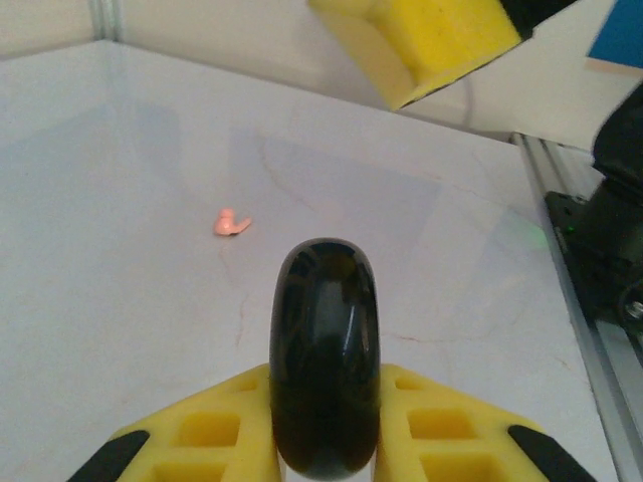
In this image, the depth of point (129, 367) is roughly 212 mm.
Point (424, 421) appears at a camera distance of 68 mm.
The depth of point (23, 281) is 246 mm.
